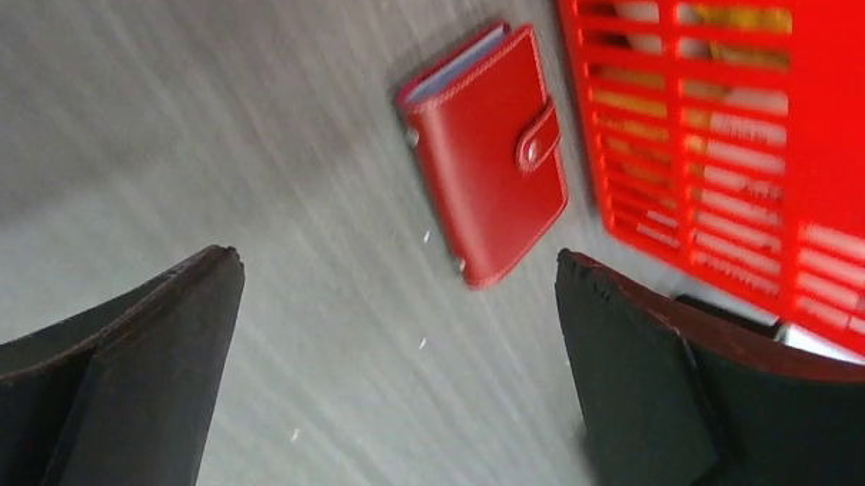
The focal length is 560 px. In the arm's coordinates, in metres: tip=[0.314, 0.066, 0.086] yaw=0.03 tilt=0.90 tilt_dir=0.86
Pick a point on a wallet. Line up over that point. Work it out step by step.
Wallet: at (479, 113)
Going straight down, the gripper lands at: (268, 204)
Gap right in the picture ~ 0.088 m
Gap up in the picture ~ 0.026 m
Picture right, in the arm's axes = (cos(yaw), sin(yaw)) = (cos(0.03), sin(0.03)) = (1.000, 0.030)
Picture up, in the arm's axes = (-sin(yaw), cos(yaw)) = (-0.030, 1.000)
Move = gap right * picture right + gap up * picture up = 0.088 * (1.000, 0.030) + 0.026 * (-0.030, 1.000) = (0.087, 0.029) m
New position = tip + move = (0.314, 0.066) + (0.087, 0.029) = (0.401, 0.095) m
Distance to move = sqrt(0.087**2 + 0.029**2) = 0.092 m
Lined up before moving (within 0.02 m)? 0.092 >= 0.02, so no
